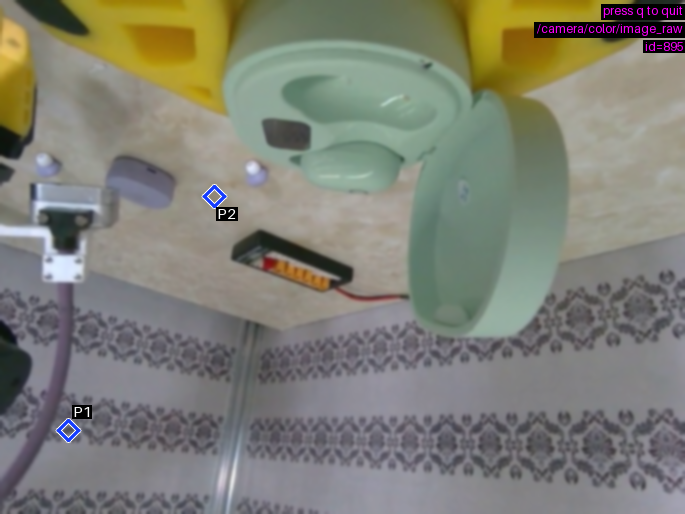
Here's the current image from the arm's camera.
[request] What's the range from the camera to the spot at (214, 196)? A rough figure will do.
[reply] 463mm from the camera.
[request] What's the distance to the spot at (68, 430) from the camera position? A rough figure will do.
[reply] The camera is 698mm from the spot at (68, 430).
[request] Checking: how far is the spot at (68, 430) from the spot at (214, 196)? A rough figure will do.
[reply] Best guess: 494mm.
